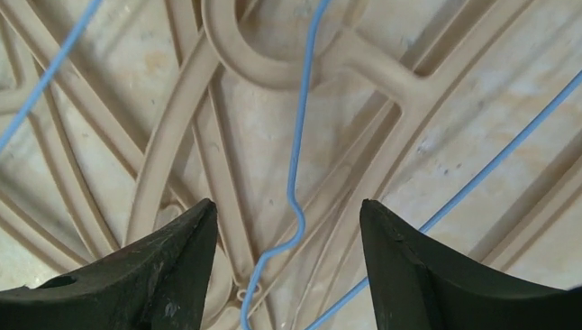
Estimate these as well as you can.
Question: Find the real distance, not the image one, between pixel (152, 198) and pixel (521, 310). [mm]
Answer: Around 220 millimetres, point to point.

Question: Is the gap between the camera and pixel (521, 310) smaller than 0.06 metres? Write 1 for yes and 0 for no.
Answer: 1

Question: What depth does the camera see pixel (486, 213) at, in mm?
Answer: I'd estimate 231 millimetres.

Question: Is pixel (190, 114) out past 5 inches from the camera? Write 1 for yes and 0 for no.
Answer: 1

